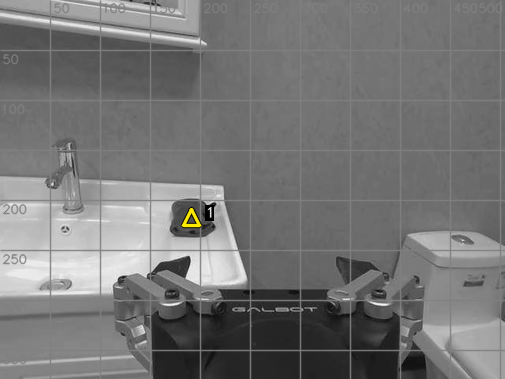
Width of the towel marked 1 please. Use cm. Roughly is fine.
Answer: 10 cm
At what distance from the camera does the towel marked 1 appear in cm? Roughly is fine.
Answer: 74 cm
